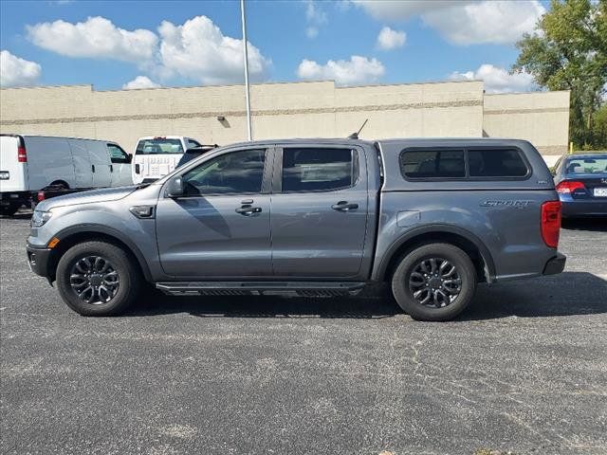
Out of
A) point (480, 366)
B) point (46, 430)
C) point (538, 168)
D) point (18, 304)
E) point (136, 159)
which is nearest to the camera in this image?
point (46, 430)

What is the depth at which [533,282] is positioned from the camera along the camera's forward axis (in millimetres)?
6270

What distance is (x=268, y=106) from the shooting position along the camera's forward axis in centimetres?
3316

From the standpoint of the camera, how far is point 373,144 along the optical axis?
16.4 ft

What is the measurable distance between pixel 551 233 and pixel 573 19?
149ft

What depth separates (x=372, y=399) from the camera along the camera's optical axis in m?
3.29

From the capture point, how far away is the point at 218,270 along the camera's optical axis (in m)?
4.86

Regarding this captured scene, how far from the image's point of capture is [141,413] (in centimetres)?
316

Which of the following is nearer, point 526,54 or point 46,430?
point 46,430

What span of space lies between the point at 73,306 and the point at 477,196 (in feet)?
13.7

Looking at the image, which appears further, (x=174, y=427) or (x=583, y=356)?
(x=583, y=356)

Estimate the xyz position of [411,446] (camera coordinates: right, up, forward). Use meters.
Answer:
(0.60, -1.23, 2.76)

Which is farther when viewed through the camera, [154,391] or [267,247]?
[267,247]

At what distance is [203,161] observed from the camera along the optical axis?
4.91m

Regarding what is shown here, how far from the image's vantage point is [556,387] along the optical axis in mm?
3428

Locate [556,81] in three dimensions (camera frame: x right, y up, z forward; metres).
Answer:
(23.40, 13.48, 45.50)

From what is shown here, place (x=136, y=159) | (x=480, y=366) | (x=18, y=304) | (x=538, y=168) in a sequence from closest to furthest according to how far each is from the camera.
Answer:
(x=480, y=366)
(x=538, y=168)
(x=18, y=304)
(x=136, y=159)

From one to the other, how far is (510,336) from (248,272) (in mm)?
2496

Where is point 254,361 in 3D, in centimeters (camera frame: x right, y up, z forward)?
(-39, -107, 394)

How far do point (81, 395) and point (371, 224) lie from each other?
2814mm

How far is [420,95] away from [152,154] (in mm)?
22034

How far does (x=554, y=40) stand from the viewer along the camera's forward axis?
44.7m

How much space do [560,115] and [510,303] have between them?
3892 cm
